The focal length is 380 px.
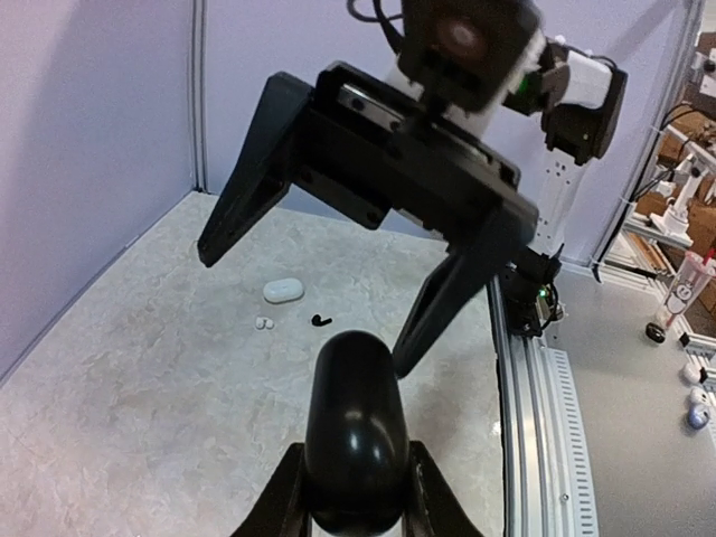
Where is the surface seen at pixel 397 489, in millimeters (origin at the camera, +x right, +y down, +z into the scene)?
(9, 50, 73)

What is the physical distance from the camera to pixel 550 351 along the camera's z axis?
23.31 inches

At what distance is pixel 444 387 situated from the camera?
51.7cm

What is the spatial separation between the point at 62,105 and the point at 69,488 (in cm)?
52.7

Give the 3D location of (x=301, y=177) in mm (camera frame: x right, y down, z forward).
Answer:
(-27, -43, 187)

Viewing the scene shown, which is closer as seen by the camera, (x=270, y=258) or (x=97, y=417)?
(x=97, y=417)

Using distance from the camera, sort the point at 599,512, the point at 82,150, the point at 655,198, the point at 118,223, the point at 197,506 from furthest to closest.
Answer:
the point at 655,198 > the point at 118,223 > the point at 82,150 > the point at 599,512 > the point at 197,506

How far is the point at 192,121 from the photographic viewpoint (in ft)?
2.68

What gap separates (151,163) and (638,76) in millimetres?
1039

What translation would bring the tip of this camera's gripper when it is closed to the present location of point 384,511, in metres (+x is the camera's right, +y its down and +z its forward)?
(0.006, 0.002, -0.021)

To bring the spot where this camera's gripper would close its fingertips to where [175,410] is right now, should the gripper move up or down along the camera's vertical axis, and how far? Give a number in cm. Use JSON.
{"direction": "down", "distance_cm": 13.4}

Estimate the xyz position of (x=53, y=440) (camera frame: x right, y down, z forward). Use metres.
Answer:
(-0.382, 0.224, 0.341)

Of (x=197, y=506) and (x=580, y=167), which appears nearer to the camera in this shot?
(x=197, y=506)

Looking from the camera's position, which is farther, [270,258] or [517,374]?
[270,258]

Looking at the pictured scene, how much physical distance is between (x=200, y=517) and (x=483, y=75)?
0.45 metres

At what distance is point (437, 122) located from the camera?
160mm

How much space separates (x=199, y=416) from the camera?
425 mm

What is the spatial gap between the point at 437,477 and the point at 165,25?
2.754 feet

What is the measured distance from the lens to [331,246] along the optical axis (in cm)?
75.8

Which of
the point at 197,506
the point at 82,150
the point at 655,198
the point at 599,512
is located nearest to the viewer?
the point at 197,506

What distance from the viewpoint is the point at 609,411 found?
49.5cm

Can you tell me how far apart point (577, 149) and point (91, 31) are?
2.432 ft

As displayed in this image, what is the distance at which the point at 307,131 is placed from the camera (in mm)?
168

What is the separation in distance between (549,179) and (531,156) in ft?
0.96

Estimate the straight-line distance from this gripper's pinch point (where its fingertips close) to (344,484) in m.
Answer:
0.02

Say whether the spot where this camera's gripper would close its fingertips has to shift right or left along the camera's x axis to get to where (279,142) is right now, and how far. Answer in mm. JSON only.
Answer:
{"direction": "left", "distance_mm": 30}

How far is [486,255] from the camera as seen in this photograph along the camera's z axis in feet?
0.46
